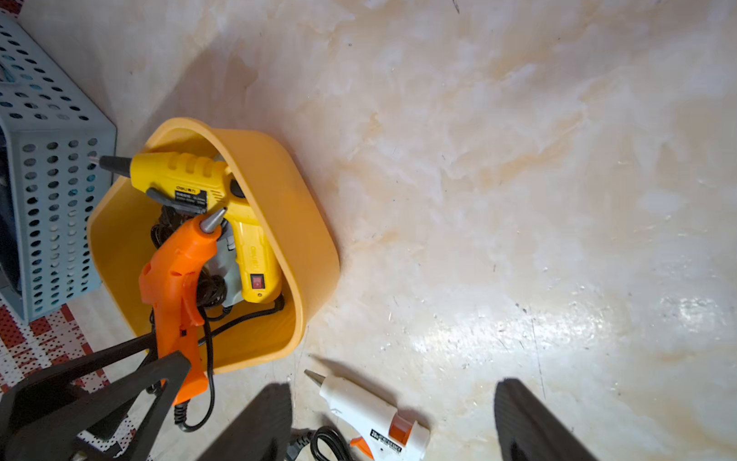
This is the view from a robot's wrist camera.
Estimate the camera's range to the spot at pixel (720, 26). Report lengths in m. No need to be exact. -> About 0.12 m.
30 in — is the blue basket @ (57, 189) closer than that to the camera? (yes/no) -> yes
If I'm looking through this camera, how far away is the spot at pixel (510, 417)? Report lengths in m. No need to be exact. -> I'd estimate 0.08 m.
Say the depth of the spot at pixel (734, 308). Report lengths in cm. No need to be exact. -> Its depth is about 14 cm.
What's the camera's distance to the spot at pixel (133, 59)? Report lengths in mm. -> That's 310 mm.
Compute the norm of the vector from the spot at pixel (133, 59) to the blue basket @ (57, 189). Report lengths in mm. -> Just about 149 mm.
